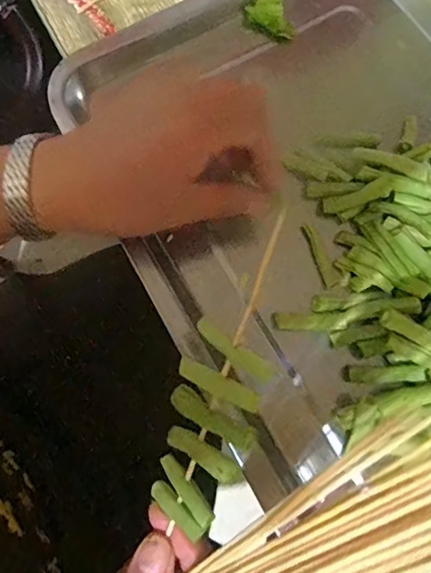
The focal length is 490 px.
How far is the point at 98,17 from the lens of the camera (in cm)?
32.9

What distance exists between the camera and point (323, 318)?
303 mm

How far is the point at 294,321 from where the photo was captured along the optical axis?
12.01 inches

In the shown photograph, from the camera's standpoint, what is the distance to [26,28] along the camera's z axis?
47.0 centimetres

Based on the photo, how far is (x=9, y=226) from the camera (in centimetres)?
23.7

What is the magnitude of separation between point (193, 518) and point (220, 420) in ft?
0.150

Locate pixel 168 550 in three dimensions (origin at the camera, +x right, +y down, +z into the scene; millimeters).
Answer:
(-24, 116, 259)

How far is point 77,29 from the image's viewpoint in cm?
32.5

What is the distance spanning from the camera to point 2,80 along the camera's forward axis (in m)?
0.464

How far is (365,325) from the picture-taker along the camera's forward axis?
30.4cm

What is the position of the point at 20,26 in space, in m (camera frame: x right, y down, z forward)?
(-0.212, -0.280, 0.465)

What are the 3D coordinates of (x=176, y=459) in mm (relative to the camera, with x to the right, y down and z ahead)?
(-21, 78, 259)

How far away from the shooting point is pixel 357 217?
318 mm
